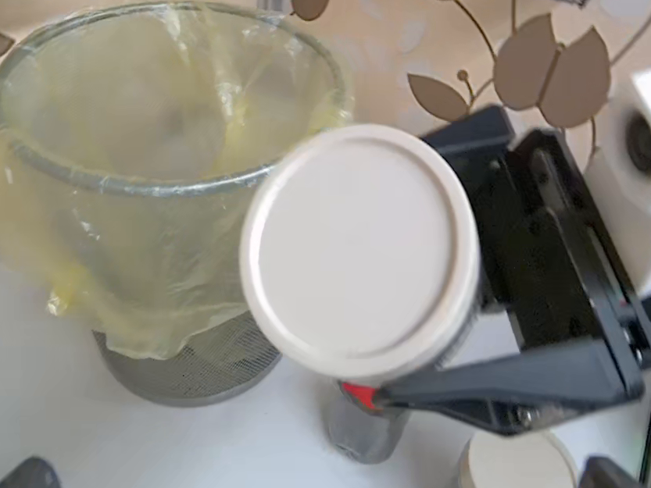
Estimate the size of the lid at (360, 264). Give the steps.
Actual size: about 8.0 cm
Endpoints: (337, 129), (380, 381)
Size in pixels = sqrt((380 - 337)^2 + (381 - 129)^2) = 256 px
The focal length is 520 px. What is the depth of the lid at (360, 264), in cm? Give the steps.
Distance = focal length * actual size / size in pixels = 520 * 8.0 / 256 = 16.2 cm
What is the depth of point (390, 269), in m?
0.167
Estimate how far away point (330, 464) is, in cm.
47.5
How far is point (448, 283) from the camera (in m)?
0.159
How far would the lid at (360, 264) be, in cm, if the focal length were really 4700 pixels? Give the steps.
Distance = focal length * actual size / size in pixels = 4700 * 8.0 / 256 = 146.9 cm
